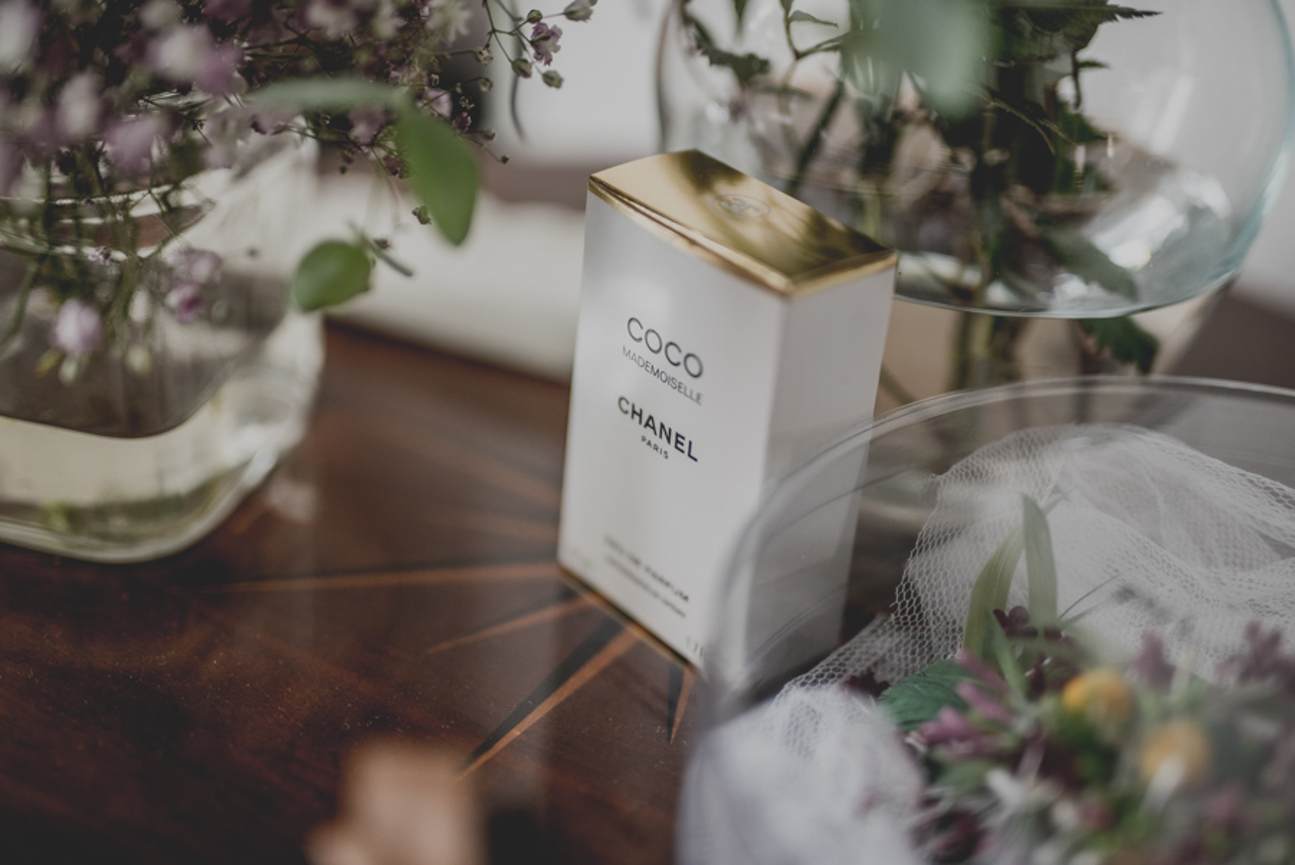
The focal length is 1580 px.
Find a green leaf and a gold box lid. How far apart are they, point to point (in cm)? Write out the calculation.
Green leaf: pixel (330, 94), depth: about 34.0 cm
Gold box lid: pixel (738, 222), depth: about 41.5 cm
Gap in the image plane: about 9.4 cm
Depth gap = 41.5 - 34.0 = 7.5 cm
Total distance = sqrt(gap in the image plane^2 + depth gap^2) = sqrt(9.4^2 + 7.5^2) = 12.0 cm
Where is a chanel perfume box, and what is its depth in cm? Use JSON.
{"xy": [705, 376], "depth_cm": 42.0}
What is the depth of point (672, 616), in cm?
46.4
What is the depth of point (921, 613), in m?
0.432
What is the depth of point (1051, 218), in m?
0.466
